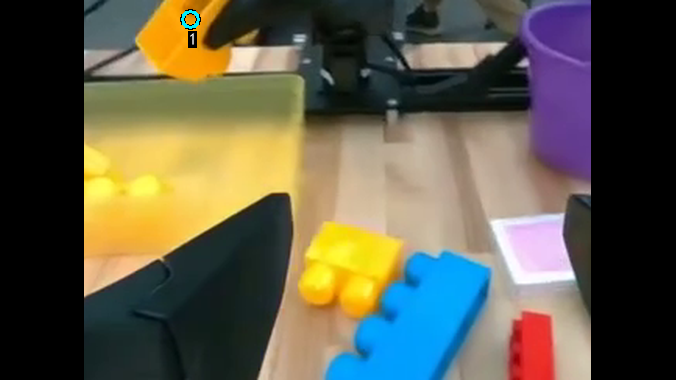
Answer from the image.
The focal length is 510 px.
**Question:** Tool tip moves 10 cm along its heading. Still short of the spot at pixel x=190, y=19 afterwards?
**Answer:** Yes

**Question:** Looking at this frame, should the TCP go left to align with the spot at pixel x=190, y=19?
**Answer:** Yes

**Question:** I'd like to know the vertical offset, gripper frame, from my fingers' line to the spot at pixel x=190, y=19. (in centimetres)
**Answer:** Up: 1.3 cm

